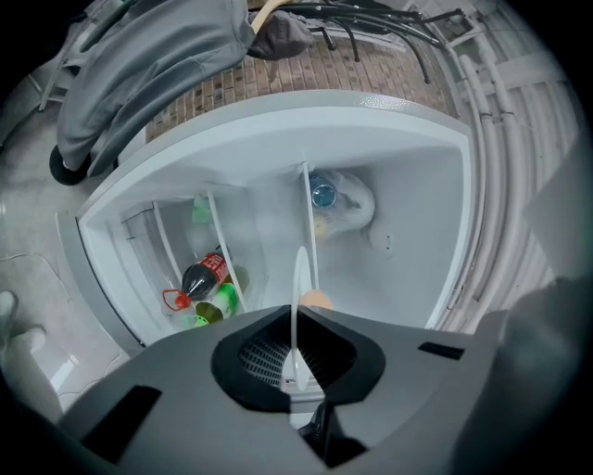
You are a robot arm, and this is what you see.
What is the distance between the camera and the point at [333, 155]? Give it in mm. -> 220 mm
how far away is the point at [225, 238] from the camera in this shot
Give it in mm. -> 561 mm
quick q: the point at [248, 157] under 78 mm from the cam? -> no
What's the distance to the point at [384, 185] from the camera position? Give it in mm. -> 307 mm
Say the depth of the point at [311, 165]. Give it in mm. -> 285 mm
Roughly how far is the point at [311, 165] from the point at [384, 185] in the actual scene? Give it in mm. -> 193 mm
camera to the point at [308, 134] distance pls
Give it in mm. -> 125 mm
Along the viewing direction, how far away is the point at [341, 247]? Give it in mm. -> 595 mm
